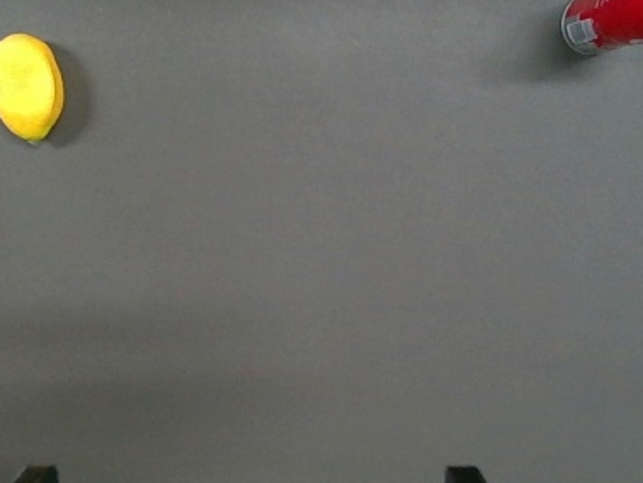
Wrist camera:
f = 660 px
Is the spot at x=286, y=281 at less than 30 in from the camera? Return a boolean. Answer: true
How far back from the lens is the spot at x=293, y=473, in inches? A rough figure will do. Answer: 25 in
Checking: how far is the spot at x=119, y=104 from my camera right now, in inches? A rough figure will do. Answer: 22 in
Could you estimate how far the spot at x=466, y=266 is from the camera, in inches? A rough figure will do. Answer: 24 in
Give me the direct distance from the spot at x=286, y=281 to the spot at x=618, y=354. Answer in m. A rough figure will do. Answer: 0.33 m
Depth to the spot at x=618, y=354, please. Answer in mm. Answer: 640 mm
